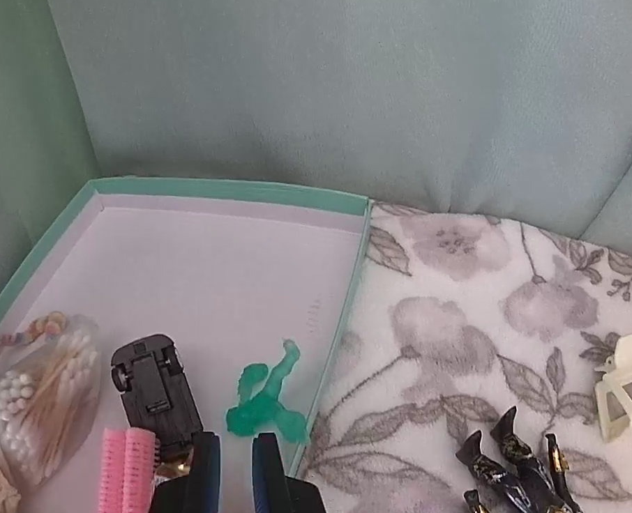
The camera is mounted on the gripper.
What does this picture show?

A gripper reaches over a shallow green-edged box holding a bag of cotton swabs and some small items, next to more objects on a floral fabric.

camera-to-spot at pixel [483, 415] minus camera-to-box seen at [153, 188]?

-4.6 in

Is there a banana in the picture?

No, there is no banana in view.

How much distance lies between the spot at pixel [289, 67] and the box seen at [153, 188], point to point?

5.8 in

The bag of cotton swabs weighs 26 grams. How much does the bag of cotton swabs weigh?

The bag of cotton swabs weighs 26 grams.

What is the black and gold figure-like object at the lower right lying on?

The floral fabric

